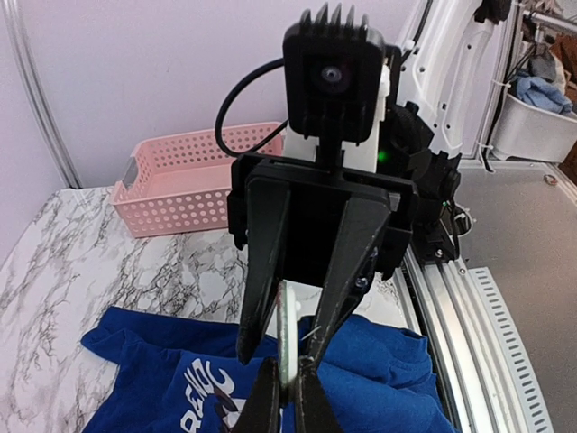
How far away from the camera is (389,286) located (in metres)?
0.382

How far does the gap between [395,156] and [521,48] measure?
1.830 ft

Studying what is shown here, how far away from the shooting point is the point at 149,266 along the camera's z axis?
1.399 ft

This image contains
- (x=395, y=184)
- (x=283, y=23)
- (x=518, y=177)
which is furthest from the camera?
(x=518, y=177)

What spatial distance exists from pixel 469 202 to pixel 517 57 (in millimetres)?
342

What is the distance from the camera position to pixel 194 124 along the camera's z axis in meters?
0.606

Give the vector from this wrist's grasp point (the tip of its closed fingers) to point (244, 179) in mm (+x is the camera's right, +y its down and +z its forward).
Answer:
(-22, -70, 68)

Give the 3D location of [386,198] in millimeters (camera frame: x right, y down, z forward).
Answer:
(47, -6, 138)

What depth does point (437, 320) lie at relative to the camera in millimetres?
353

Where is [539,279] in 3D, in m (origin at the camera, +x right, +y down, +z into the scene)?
(0.413, 0.109, 0.376)

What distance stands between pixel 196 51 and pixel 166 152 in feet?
0.687

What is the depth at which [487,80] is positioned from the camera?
529mm

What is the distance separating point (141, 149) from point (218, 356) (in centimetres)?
42.7

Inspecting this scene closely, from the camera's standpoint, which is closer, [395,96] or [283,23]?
[395,96]

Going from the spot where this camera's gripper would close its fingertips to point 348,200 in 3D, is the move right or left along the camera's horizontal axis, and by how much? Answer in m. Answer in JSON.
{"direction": "right", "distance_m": 0.027}

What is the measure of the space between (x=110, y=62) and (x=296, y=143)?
0.567 m

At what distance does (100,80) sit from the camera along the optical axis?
526mm

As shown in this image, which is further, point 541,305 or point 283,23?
point 283,23

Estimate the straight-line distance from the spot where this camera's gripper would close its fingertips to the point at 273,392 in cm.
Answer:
2.2

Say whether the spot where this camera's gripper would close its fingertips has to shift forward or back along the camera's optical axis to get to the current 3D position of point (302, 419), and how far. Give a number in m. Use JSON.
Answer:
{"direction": "back", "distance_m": 0.032}

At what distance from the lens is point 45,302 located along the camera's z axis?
1.207 ft

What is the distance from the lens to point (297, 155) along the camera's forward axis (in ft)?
0.538

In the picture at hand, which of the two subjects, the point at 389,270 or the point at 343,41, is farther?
the point at 389,270

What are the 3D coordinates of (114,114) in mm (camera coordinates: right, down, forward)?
(-373, -214, 578)

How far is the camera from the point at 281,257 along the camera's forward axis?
14.4cm

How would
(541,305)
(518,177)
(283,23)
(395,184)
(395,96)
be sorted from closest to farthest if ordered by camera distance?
(395,184), (395,96), (541,305), (283,23), (518,177)

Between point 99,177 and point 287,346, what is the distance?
77.0cm
